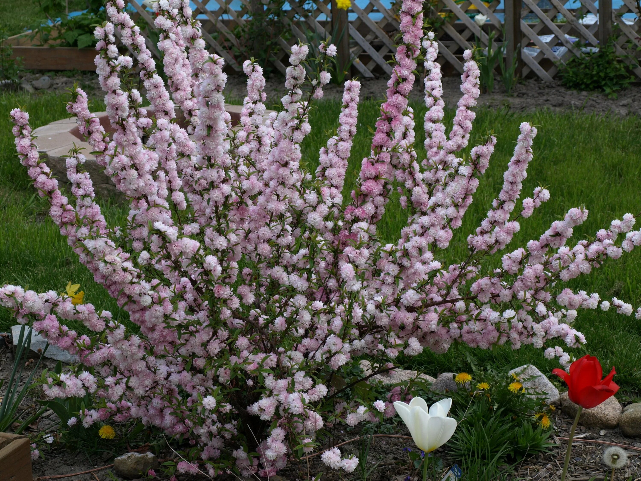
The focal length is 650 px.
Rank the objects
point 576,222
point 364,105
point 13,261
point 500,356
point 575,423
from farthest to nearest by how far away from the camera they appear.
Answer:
point 364,105, point 13,261, point 500,356, point 576,222, point 575,423

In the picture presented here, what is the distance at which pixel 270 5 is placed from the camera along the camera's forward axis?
700 cm

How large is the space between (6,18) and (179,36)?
448 inches

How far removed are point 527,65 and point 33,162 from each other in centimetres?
572

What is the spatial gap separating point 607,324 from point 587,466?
864 millimetres

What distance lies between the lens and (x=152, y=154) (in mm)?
1877

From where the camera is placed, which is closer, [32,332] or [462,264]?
[462,264]

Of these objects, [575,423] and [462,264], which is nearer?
[575,423]

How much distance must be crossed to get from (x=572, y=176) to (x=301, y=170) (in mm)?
2746

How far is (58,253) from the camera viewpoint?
3.51m

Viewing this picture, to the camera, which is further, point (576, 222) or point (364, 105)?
point (364, 105)

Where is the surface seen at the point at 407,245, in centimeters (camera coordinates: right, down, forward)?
(27, 2, 199)

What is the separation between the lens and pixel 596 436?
7.61 feet

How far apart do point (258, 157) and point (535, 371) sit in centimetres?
133

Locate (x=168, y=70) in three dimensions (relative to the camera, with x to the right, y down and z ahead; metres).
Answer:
(-0.47, -0.52, 2.00)

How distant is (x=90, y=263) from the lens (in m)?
1.84

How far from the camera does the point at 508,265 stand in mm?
2062

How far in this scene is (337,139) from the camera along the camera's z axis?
2.22m

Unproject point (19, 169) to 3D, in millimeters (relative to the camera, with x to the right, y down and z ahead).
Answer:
(-2167, -513, 4656)

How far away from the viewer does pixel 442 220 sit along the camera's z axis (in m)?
2.11

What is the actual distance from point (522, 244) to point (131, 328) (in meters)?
2.05

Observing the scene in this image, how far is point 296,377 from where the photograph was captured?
1.80 m

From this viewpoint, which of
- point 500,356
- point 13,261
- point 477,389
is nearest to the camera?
point 477,389
